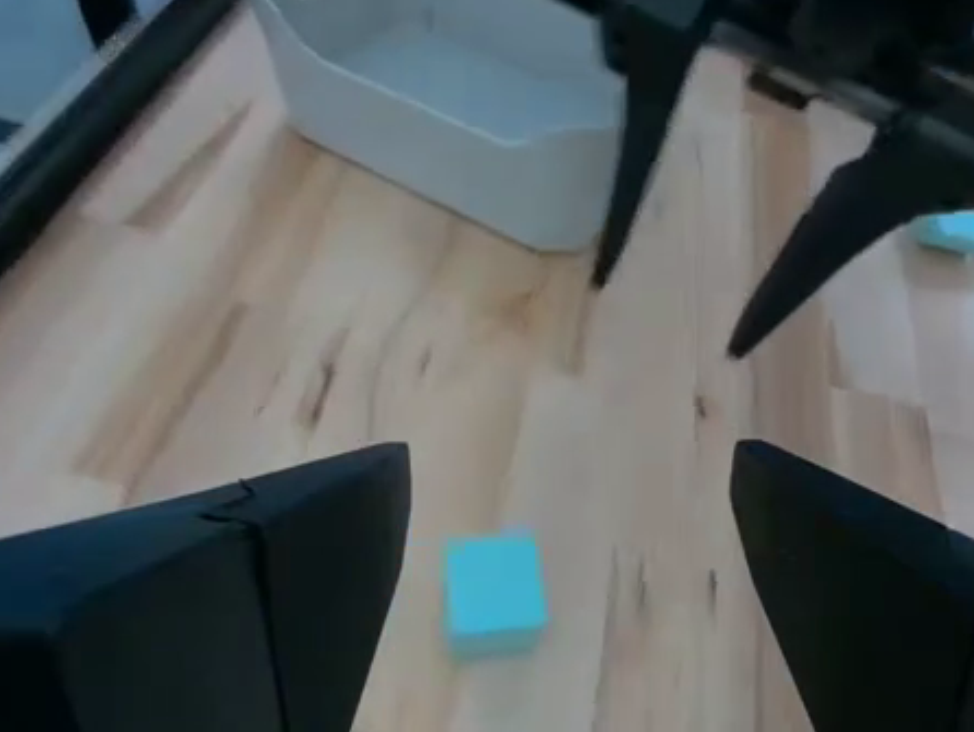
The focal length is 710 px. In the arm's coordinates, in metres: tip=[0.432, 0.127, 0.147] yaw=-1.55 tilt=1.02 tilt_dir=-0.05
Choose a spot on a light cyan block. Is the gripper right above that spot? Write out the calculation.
Light cyan block: pixel (953, 232)
Where the gripper would land: (488, 700)
Error right in the image: about 0.238 m
Error up in the image: about 0.223 m
Image right, in the arm's axes = (cos(yaw), sin(yaw)) = (cos(-1.55), sin(-1.55)) = (0.021, -1.000)
Image up, in the arm's axes = (-sin(yaw), cos(yaw)) = (1.000, 0.021)
Move = error right * image right + error up * image up = 0.238 * (0.021, -1.000) + 0.223 * (1.000, 0.021) = (0.228, -0.233) m
New position = tip + move = (0.432, 0.127) + (0.228, -0.233) = (0.660, -0.106) m
Length of the move = sqrt(0.228^2 + (-0.233)^2) = 0.326 m
Lined up (within 0.02 m)? 0.326 >= 0.02, so no
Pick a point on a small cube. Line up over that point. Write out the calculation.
Small cube: pixel (496, 610)
Where the gripper would land: (488, 700)
Error right in the image: about -0.001 m
Error up in the image: about 0.019 m
Image right, in the arm's axes = (cos(yaw), sin(yaw)) = (cos(-1.55), sin(-1.55)) = (0.021, -1.000)
Image up, in the arm's axes = (-sin(yaw), cos(yaw)) = (1.000, 0.021)
Move = error right * image right + error up * image up = -0.001 * (0.021, -1.000) + 0.019 * (1.000, 0.021) = (0.019, 0.001) m
New position = tip + move = (0.432, 0.127) + (0.019, 0.001) = (0.451, 0.128) m
Length of the move = sqrt(0.019^2 + 0.001^2) = 0.019 m
Lined up before moving (within 0.02 m)? 0.019 < 0.02, so yes
